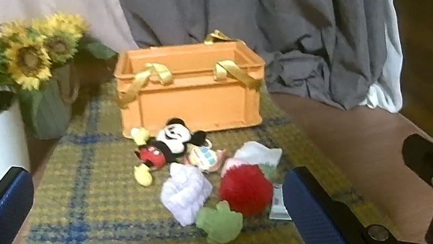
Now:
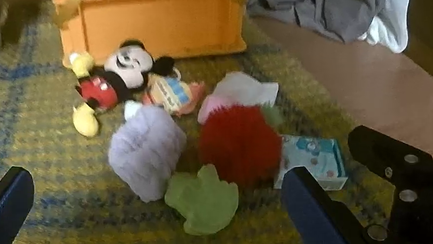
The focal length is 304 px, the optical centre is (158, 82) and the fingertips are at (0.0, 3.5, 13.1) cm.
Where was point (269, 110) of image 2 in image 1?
[271, 168]
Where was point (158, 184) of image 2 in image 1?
[192, 214]
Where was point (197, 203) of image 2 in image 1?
[215, 224]
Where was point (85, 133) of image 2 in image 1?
[143, 183]
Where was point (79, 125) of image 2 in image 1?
[139, 178]
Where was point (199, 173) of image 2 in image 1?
[217, 206]
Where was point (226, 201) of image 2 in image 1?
[234, 223]
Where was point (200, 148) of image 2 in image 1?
[219, 192]
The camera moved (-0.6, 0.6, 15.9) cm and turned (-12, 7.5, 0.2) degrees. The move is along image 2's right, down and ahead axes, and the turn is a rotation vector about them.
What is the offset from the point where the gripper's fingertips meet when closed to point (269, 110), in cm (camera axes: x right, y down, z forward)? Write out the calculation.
In image 1: (271, 168)
Lens distortion: too large to triangulate
Estimated depth: about 29.2 cm
Right of the camera: about 11.2 cm
Down from the camera: about 2.8 cm
Offset = (right, down, depth) - fingertips = (11.2, 2.8, 29.2) - (0.0, 3.5, 13.1) = (11.2, -0.7, 16.1) cm
If I closed now, would that point be between the fingertips? no
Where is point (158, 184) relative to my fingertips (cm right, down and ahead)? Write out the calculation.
In image 1: (192, 214)
Lens distortion: too large to triangulate
Estimated depth: about 24.4 cm
Right of the camera: about 0.0 cm
Down from the camera: about 8.5 cm
Offset = (right, down, depth) - fingertips = (0.0, 8.5, 24.4) - (0.0, 3.5, 13.1) = (0.0, 5.0, 11.3) cm
If I closed now, would that point be between the fingertips? no
